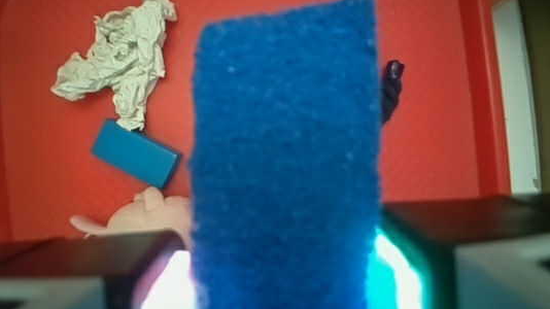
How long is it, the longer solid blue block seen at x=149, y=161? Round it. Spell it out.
Six centimetres

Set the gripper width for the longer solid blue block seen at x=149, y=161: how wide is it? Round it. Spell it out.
Three centimetres

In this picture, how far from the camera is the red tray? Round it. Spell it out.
Twenty-five centimetres

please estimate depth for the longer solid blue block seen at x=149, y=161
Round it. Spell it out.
Twenty-four centimetres

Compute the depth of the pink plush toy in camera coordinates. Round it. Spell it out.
Twenty-two centimetres

